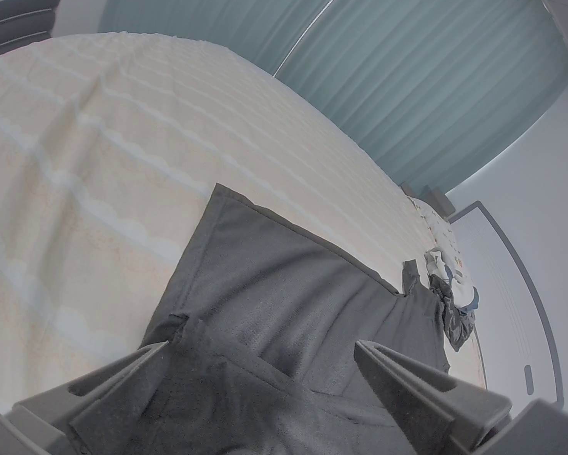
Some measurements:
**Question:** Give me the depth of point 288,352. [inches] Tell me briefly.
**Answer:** It's 5.4 in away.

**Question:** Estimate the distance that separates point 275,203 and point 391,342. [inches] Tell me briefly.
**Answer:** I'd say 10.1 in.

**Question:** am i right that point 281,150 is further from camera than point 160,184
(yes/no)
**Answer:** Yes.

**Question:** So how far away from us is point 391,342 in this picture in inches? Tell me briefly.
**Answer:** 9.5 in, roughly.

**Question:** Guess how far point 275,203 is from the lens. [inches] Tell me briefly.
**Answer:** Depth: 10.0 in.

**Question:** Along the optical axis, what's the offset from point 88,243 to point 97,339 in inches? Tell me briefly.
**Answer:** Looks like -0.9 in.

